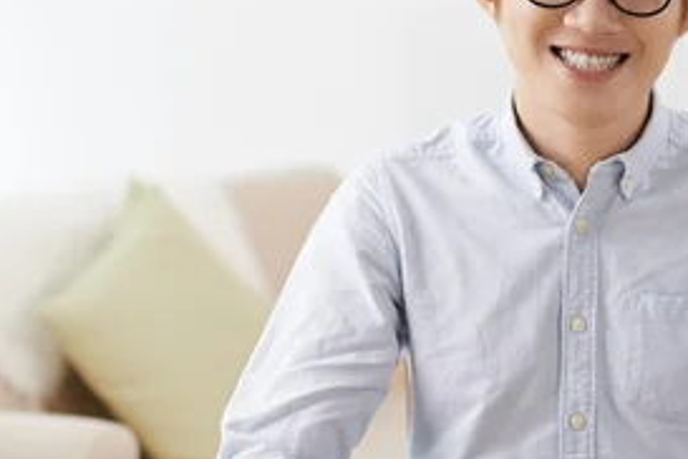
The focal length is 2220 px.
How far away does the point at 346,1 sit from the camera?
498 cm

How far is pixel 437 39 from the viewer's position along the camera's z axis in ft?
16.1

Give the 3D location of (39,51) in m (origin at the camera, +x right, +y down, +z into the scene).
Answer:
(-0.71, -0.41, 5.16)

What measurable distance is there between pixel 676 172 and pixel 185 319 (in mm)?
1662

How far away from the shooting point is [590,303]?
5.89 ft

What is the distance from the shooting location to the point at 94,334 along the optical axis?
3.34 m

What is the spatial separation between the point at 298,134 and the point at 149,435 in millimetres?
1754

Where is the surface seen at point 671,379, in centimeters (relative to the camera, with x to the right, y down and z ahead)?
(26, 12, 178)

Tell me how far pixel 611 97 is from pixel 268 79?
3286 millimetres

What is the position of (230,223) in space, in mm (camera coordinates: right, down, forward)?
(-192, -11, 3752)

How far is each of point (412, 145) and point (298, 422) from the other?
28 centimetres

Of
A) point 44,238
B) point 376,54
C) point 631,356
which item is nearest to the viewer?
point 631,356

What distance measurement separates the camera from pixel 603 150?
183 centimetres

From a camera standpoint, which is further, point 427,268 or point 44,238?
point 44,238

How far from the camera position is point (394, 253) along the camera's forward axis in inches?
73.2

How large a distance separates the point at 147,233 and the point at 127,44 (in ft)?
5.52

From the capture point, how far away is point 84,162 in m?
5.15

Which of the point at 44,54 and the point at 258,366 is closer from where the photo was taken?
the point at 258,366

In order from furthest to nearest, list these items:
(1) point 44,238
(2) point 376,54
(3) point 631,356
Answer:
(2) point 376,54
(1) point 44,238
(3) point 631,356

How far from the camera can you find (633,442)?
1.79 meters

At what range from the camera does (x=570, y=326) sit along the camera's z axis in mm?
1792

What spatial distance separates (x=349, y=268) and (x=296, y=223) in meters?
2.14

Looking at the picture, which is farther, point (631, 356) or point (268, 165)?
point (268, 165)
